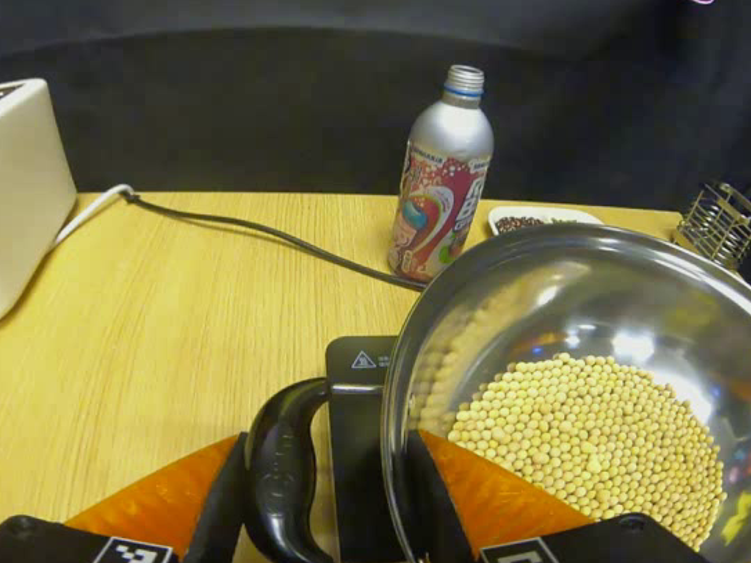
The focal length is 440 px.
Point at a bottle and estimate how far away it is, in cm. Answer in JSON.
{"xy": [451, 129], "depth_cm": 27.7}
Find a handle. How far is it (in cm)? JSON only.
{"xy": [280, 444], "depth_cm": 12.7}
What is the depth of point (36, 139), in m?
0.28
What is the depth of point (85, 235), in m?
0.36
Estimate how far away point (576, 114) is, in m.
0.51
